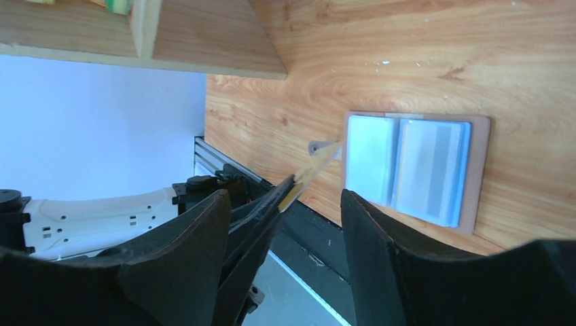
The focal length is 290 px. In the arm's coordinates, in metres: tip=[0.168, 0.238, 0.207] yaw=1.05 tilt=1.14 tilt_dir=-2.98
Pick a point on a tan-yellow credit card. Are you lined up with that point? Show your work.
Tan-yellow credit card: at (306, 172)
Going straight down, the gripper lands at: (452, 167)
Error right in the picture ≈ -0.036 m
Error up in the picture ≈ 0.004 m
Picture right, in the arm's axes = (cos(yaw), sin(yaw)) = (cos(1.05), sin(1.05)) = (0.498, 0.867)
Picture up, in the arm's axes = (-sin(yaw), cos(yaw)) = (-0.867, 0.498)
Move = error right × picture right + error up × picture up = -0.036 × (0.498, 0.867) + 0.004 × (-0.867, 0.498) = (-0.021, -0.029) m
Target = tip + move = (0.168, 0.238) + (-0.021, -0.029) = (0.147, 0.209) m
Length of the move = √((-0.021)² + (-0.029)²) = 0.036 m
Lined up (within 0.02 m)? 0.036 ≥ 0.02, so no
